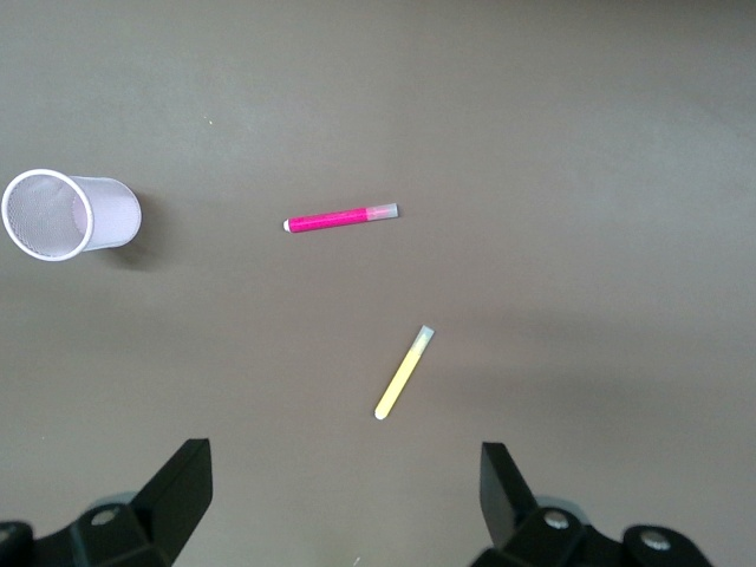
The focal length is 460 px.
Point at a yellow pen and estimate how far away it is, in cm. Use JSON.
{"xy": [403, 373], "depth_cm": 56.7}
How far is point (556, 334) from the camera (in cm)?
56.0
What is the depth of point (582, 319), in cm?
55.6
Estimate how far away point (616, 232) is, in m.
0.54
